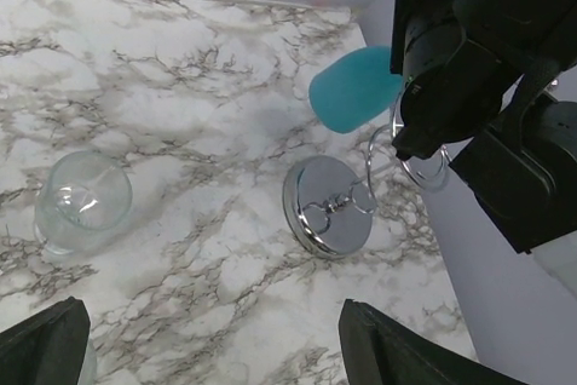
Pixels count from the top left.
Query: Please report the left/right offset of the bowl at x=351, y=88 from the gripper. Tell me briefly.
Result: Just about 5.3 inches to the right.
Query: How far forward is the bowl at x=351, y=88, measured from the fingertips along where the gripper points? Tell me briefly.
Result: About 15.0 inches, forward only.
